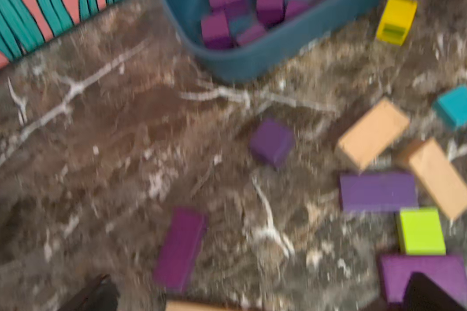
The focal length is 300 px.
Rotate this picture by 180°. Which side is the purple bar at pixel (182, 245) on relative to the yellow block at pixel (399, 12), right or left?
right
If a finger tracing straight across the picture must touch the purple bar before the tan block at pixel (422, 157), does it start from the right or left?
left
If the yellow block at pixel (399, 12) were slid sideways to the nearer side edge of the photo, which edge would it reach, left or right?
right
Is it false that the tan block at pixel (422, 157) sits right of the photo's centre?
no
